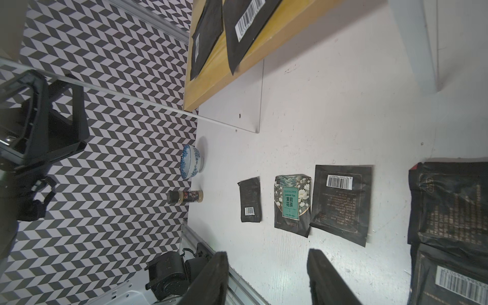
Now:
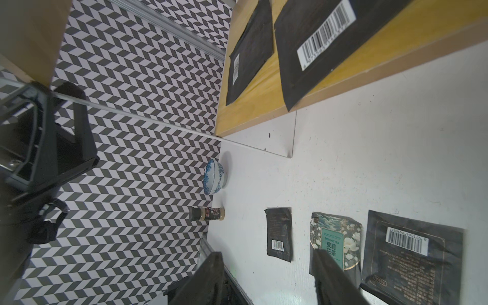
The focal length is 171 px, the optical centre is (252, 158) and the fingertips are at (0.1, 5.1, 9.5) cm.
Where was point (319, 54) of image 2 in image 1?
[247, 28]
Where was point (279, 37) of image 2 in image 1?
[225, 17]
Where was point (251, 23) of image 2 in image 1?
[207, 6]
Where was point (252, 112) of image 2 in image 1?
[210, 82]
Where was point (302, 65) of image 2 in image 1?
[238, 37]
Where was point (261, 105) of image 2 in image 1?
[215, 75]
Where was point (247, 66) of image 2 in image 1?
[205, 44]
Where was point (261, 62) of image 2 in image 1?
[214, 39]
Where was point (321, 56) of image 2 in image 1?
[248, 29]
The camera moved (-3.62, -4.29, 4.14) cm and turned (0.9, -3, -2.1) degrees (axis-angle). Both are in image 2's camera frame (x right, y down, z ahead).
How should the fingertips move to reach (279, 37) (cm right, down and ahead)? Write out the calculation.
In image 1: (225, 17)
Lens distortion: small
Corrected for the turn = (225, 17) rotated by (-0.9, 3, 2.1) degrees = (239, 22)
Parallax in x = 239 − 279 = -40 px
Pixels from centre = 239 − 252 = -13 px
Depth = (focal length × move right − pixels from centre × move ahead) ÷ parallax = (171 × (-3.62) − (-13) × 4.14) ÷ (-40) = (-619.02 − (-53.82)) ÷ (-40) = -565.2 ÷ (-40) = 14.1 cm
Right of the camera ≈ 2.2 cm
Down from the camera ≈ -9.3 cm
From the fingertips = (right, down, depth) − fingertips = (2.2, -9.3, 14.1) − (0.1, 5.1, 9.5) = (2.1, -14.4, 4.6) cm
Between the fingers? no
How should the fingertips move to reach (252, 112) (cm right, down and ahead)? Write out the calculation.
In image 1: (210, 82)
Lens distortion: small
Corrected for the turn = (210, 82) rotated by (-0.9, 3, 2.1) degrees = (222, 85)
Parallax in x = 222 − 252 = -30 px
Pixels from centre = 222 − 252 = -30 px
Depth = (focal length × move right − pixels from centre × move ahead) ÷ parallax = (171 × (-3.62) − (-30) × 4.14) ÷ (-30) = (-619.02 − (-124.2)) ÷ (-30) = -494.82 ÷ (-30) = 16.5 cm
Right of the camera ≈ 0.0 cm
Down from the camera ≈ -4.1 cm
From the fingertips = (right, down, depth) − fingertips = (0.0, -4.1, 16.5) − (0.1, 5.1, 9.5) = (-0.1, -9.2, 7.0) cm
Between the fingers? no
